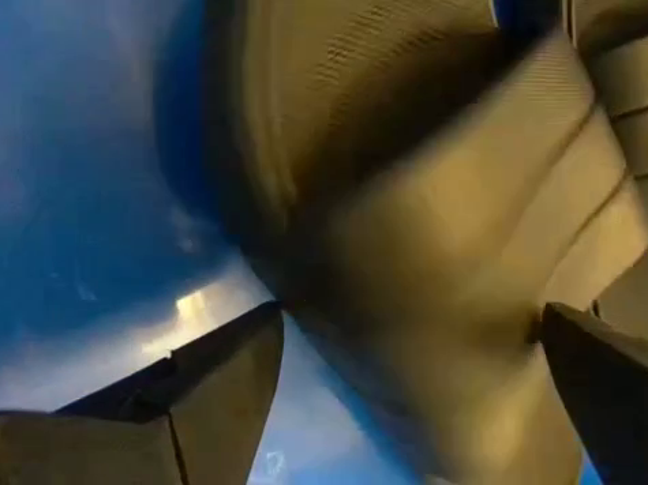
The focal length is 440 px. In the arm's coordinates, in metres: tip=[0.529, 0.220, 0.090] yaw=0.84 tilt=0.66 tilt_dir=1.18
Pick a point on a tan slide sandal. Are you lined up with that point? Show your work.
Tan slide sandal: pixel (439, 228)
Spot straight below the gripper: (415, 321)
Error right in the image ≈ -0.003 m
Error up in the image ≈ 0.024 m
Image right, in the arm's axes = (cos(yaw), sin(yaw)) = (cos(0.84), sin(0.84)) = (0.667, 0.745)
Image up, in the arm's axes = (-sin(yaw), cos(yaw)) = (-0.745, 0.667)
Move = error right × image right + error up × image up = -0.003 × (0.667, 0.745) + 0.024 × (-0.745, 0.667) = (-0.020, 0.014) m
New position = tip + move = (0.529, 0.220) + (-0.020, 0.014) = (0.509, 0.234) m
Length of the move = √((-0.020)² + 0.014²) = 0.024 m
Lined up (within 0.02 m)? 0.024 ≥ 0.02, so no
